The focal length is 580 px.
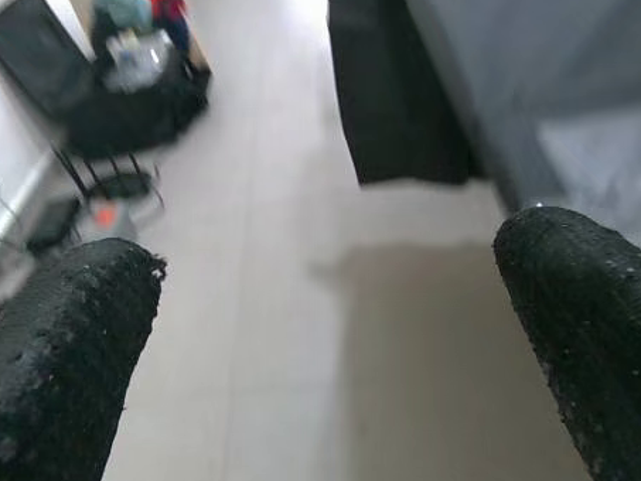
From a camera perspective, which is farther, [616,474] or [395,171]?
[395,171]

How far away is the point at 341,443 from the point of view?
941 millimetres

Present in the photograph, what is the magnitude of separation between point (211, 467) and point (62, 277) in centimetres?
96.3

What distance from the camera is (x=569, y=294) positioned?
3.22 inches

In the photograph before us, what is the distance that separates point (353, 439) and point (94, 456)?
36.11 inches

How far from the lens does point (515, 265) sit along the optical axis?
97mm

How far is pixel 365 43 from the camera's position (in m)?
0.82

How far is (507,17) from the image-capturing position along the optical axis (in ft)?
1.09

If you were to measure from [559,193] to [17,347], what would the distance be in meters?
0.19

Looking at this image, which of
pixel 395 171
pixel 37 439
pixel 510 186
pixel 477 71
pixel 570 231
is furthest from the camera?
pixel 395 171

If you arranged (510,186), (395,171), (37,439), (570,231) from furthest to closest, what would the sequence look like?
1. (395,171)
2. (510,186)
3. (570,231)
4. (37,439)

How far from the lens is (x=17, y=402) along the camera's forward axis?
59 millimetres

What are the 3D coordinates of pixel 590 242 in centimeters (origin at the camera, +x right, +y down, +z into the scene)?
(3.7, 0.0, 8.3)

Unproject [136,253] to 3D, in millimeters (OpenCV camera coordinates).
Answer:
(-31, 2, 97)

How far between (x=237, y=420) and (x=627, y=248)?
1.00 m

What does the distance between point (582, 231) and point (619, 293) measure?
0.02 metres

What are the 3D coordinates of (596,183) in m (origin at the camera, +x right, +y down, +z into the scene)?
(0.097, -0.020, 0.210)

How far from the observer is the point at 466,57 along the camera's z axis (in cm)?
31.2

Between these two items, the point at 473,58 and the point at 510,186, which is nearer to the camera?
the point at 510,186

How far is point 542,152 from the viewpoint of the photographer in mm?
233

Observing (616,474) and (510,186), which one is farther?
(510,186)

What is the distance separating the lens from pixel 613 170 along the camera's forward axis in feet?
0.70
